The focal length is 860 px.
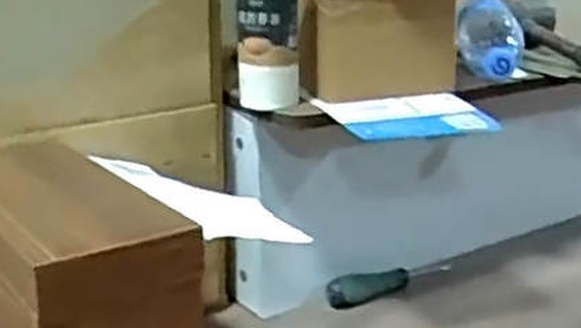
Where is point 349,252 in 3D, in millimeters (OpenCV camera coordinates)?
(76, 115, 1111)

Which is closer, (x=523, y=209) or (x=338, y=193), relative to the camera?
(x=338, y=193)

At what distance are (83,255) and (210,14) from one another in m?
0.395

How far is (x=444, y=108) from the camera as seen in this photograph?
85.0 cm

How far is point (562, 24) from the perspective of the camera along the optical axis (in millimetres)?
1127

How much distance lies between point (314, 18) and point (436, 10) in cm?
12.5

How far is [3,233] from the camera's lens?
56.6cm

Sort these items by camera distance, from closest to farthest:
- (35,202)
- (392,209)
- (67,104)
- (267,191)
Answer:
1. (35,202)
2. (67,104)
3. (267,191)
4. (392,209)

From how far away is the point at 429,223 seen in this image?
1129mm

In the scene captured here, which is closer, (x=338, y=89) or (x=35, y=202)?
(x=35, y=202)

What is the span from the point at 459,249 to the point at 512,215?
0.282 ft

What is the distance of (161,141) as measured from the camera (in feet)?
2.858

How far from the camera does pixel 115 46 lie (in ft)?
2.726

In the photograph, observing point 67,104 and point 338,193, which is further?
point 338,193

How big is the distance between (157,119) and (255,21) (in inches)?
5.61

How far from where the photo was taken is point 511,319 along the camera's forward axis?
0.936 m

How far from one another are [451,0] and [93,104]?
0.368 metres

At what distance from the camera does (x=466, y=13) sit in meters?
1.022

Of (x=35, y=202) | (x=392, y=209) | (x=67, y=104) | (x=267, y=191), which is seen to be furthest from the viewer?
(x=392, y=209)

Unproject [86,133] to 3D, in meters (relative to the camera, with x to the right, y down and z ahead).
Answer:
(-0.195, -0.029, 0.822)

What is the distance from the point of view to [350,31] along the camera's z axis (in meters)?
0.812

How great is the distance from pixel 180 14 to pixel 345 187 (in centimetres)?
28.9

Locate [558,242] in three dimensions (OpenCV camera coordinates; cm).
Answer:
(36.5, 10.8, 116.9)
